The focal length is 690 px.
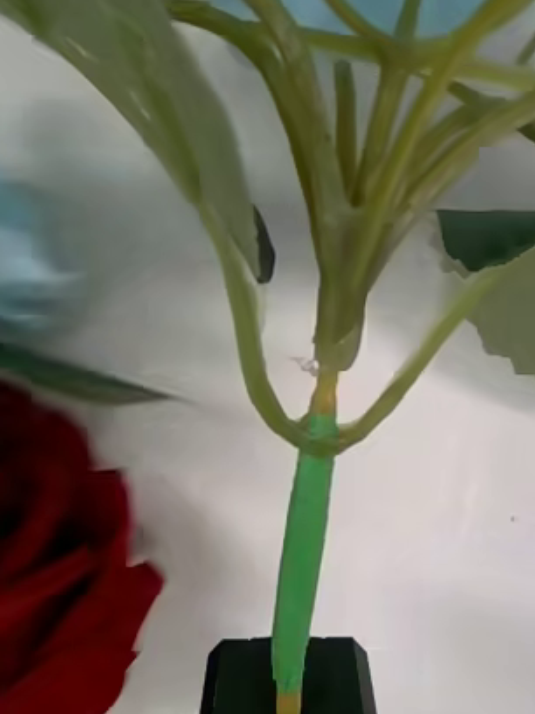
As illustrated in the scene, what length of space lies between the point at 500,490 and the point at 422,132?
3.41 inches

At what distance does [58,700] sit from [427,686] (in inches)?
3.75

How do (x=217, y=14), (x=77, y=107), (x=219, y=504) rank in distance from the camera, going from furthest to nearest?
(x=219, y=504) > (x=77, y=107) > (x=217, y=14)

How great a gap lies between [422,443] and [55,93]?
0.123m

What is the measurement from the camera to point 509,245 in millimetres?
145

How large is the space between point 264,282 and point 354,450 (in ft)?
0.154

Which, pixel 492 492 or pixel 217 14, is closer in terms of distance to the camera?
pixel 217 14

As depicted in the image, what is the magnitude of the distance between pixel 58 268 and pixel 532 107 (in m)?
0.117

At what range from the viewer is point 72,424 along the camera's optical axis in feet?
0.598

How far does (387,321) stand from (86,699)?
0.105 m

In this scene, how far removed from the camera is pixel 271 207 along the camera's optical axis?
158 mm

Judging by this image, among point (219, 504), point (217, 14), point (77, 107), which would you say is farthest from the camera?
point (219, 504)

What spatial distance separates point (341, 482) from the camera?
0.174 m

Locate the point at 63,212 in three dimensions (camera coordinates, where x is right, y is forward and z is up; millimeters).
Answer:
(-51, 170, 36)

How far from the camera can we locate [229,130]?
153mm

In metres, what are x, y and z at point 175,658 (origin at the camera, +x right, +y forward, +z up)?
(-0.026, 0.199, -0.085)

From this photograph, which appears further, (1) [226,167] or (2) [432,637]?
(2) [432,637]

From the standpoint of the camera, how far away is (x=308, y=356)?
168 millimetres

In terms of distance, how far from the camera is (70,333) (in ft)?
0.586

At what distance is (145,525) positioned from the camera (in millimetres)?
189

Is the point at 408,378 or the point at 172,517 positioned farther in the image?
the point at 172,517

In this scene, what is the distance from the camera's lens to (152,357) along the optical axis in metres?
0.176

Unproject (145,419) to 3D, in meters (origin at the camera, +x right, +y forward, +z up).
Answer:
(-0.032, 0.181, -0.016)
